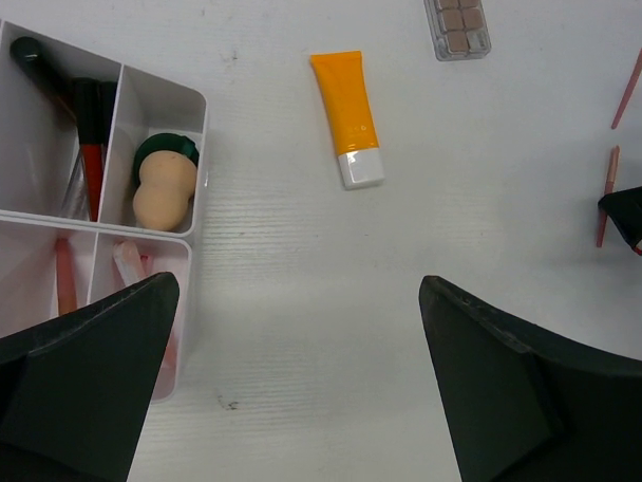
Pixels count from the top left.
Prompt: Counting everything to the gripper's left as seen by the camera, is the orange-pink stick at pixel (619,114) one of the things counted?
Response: no

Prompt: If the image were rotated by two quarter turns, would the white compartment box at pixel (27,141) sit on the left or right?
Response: right

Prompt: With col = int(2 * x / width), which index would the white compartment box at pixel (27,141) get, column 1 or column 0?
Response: column 0

